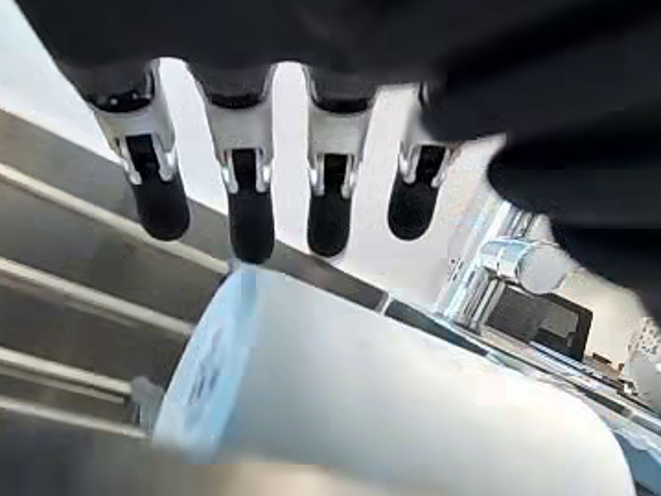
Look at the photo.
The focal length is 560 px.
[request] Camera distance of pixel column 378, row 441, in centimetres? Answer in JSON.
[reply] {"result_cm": 11.1}
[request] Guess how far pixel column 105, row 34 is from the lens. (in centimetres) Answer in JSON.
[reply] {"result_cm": 8.0}
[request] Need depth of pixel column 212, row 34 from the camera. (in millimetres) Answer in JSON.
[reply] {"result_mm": 77}
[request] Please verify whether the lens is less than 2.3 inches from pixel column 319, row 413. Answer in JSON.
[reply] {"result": false}
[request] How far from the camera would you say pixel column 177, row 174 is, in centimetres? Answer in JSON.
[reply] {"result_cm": 16.5}
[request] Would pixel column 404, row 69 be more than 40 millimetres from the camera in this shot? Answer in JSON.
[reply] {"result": true}
